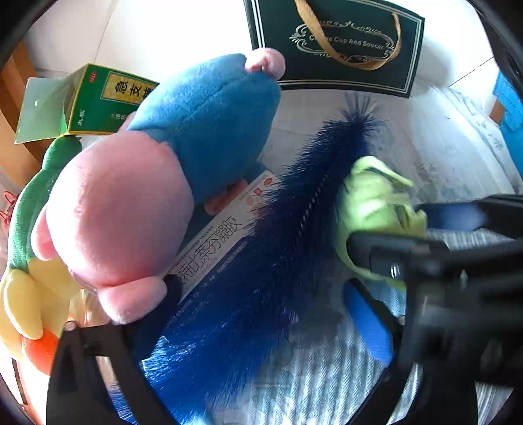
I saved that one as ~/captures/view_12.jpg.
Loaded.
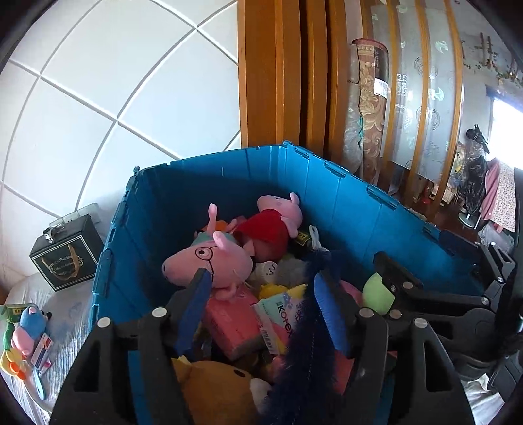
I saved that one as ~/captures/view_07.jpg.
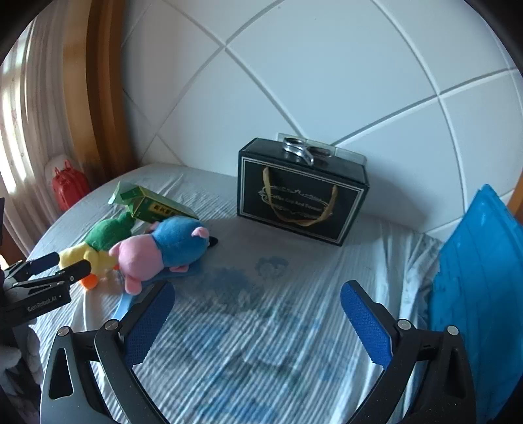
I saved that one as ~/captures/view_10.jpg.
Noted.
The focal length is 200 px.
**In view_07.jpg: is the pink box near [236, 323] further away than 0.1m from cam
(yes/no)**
yes

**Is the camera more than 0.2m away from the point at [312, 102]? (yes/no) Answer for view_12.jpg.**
yes

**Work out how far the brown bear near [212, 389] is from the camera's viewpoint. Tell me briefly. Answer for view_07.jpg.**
0.134m from the camera.

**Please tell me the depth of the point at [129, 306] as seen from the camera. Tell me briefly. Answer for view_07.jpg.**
Estimated at 0.170m.

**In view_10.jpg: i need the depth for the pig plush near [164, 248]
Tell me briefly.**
I'd say 0.304m.

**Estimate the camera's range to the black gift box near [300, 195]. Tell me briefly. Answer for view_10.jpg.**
About 0.405m.

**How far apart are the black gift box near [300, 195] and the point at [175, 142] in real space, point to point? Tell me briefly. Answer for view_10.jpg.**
Close to 0.517m.

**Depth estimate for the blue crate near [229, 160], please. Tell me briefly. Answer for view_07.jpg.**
Roughly 0.481m from the viewpoint.

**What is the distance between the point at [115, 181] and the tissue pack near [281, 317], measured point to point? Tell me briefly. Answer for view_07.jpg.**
They're about 0.676m apart.

